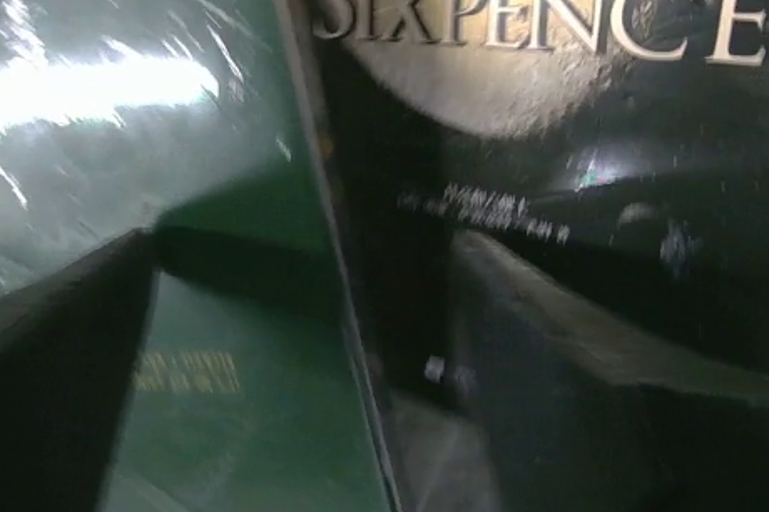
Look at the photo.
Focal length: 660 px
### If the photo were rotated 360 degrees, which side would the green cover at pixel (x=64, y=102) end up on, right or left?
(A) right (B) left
B

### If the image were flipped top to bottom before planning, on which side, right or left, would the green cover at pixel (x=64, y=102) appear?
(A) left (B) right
A

